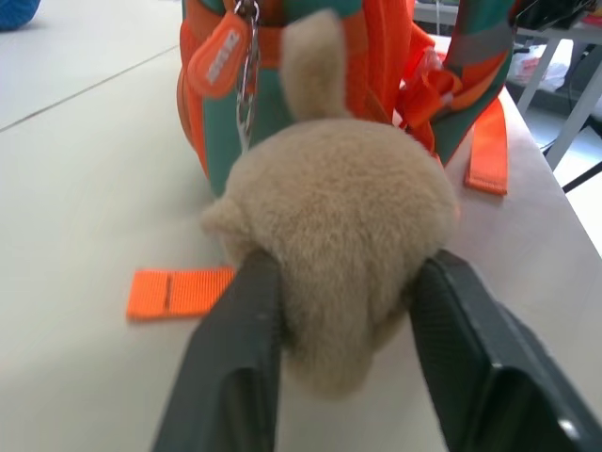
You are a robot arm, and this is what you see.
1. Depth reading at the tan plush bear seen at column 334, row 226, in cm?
7.9 cm.
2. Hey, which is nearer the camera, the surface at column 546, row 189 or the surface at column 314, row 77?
The surface at column 314, row 77.
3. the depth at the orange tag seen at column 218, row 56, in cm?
11.7 cm.
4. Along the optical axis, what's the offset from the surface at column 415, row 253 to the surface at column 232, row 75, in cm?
3.9 cm.
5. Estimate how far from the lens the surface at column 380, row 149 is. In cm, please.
8.6 cm.
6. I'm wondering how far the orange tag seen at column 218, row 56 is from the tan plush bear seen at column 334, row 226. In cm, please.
7.4 cm.
